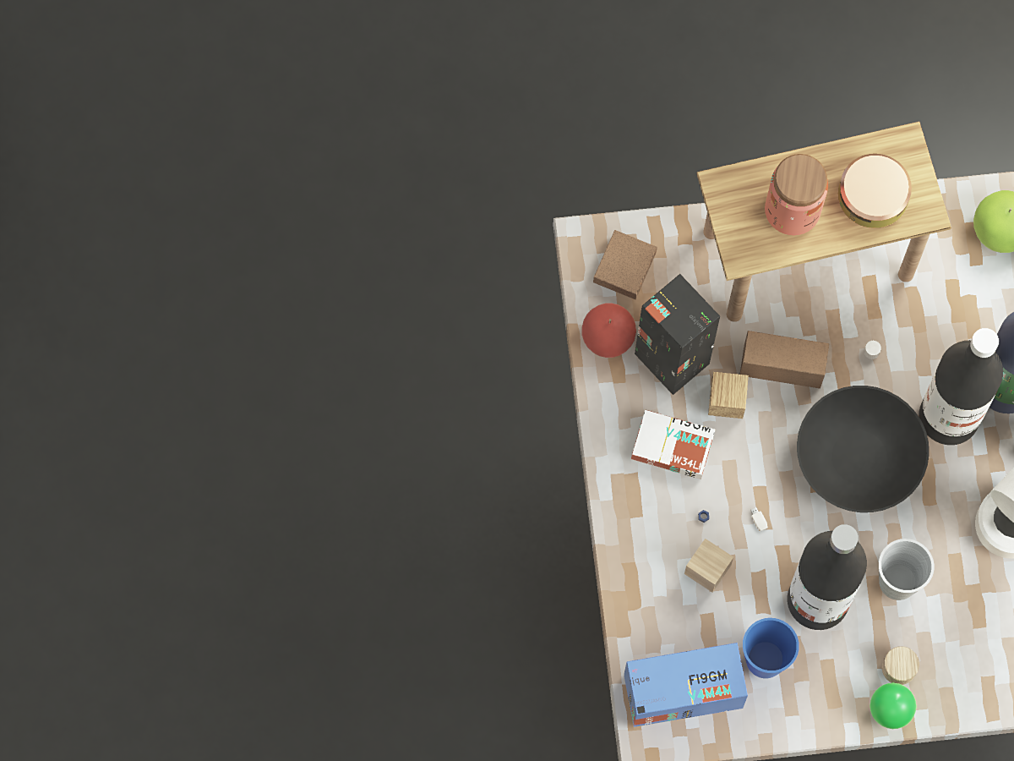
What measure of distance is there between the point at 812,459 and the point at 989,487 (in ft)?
0.724

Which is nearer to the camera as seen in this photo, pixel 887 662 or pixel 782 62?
pixel 887 662

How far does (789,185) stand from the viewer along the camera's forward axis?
3826 mm

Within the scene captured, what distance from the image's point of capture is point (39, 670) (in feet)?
15.077

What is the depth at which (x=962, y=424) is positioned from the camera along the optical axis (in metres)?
3.962

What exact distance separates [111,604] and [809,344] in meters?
1.161

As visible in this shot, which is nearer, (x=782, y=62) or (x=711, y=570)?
(x=711, y=570)

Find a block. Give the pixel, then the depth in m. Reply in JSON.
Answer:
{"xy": [727, 395], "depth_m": 4.021}

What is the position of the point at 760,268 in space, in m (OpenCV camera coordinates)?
(0.302, -0.133, 3.912)

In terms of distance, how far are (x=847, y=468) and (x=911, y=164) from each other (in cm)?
38.4

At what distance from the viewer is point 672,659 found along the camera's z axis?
3.889 meters

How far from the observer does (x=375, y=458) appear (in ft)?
15.391

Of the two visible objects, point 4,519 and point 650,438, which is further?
point 4,519

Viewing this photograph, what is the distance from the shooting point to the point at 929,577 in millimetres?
3918

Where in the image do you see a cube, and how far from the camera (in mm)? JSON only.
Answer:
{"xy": [708, 565], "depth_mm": 3959}

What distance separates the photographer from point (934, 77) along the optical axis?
4.873 m

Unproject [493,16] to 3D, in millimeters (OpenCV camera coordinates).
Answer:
(-21, -542, 4896)

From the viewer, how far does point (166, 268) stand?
4.774 m

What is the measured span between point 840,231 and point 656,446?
35.0 centimetres
